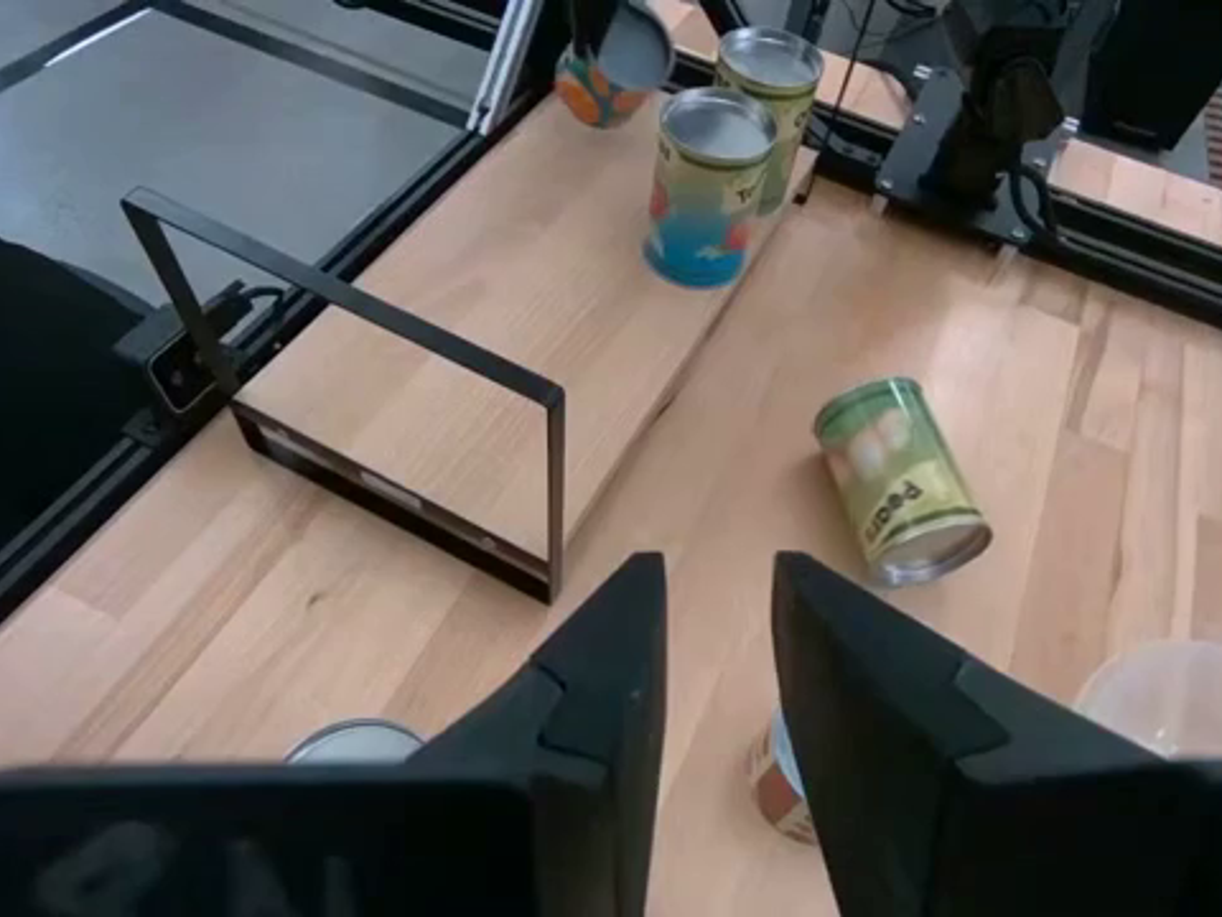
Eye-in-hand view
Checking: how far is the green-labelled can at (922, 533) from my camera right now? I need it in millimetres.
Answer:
414
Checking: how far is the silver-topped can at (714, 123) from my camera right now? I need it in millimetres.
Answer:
460
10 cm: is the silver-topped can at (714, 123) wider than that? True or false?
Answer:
false
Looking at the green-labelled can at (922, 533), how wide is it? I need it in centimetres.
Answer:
5.9
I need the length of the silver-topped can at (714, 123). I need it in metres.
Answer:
0.114
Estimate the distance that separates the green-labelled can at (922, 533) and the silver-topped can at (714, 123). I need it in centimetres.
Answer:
25.1
